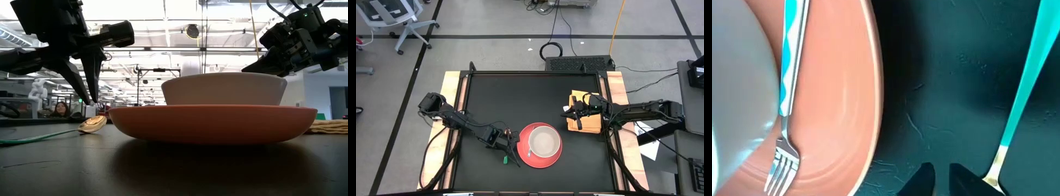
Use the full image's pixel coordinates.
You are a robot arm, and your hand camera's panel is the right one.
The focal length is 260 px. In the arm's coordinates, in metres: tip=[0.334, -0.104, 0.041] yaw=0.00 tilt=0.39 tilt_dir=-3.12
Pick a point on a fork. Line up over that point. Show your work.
Fork: at (788, 83)
Going straight down, the gripper lands at: (965, 142)
Offset right in the image ≈ -0.113 m
Offset up in the image ≈ 0.029 m
Image right, in the arm's axes = (cos(yaw), sin(yaw)) = (cos(0.00), sin(0.00)) = (1.000, 0.000)
Image up, in the arm's axes = (-sin(yaw), cos(yaw)) = (0.000, 1.000)
Move = offset right × image right + offset up × image up = -0.113 × (1.000, 0.000) + 0.029 × (0.000, 1.000) = (-0.113, 0.029) m
Target = tip + move = (0.334, -0.104) + (-0.113, 0.029) = (0.221, -0.075) m
Length of the move = √((-0.113)² + 0.029²) = 0.117 m
Lined up already (within 0.02 m)? 0.117 ≥ 0.02, so no
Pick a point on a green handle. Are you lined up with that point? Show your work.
Green handle: at (1027, 91)
Going straight down, the gripper lands at: (965, 142)
Offset right in the image ≈ 0.030 m
Offset up in the image ≈ 0.032 m
Image right, in the arm's axes = (cos(yaw), sin(yaw)) = (cos(0.00), sin(0.00)) = (1.000, 0.000)
Image up, in the arm's axes = (-sin(yaw), cos(yaw)) = (0.000, 1.000)
Move = offset right × image right + offset up × image up = 0.030 × (1.000, 0.000) + 0.032 × (0.000, 1.000) = (0.030, 0.032) m
Target = tip + move = (0.334, -0.104) + (0.030, 0.032) = (0.364, -0.072) m
Length of the move = √(0.030² + 0.032²) = 0.044 m
Lined up (within 0.02 m)? 0.044 ≥ 0.02, so no
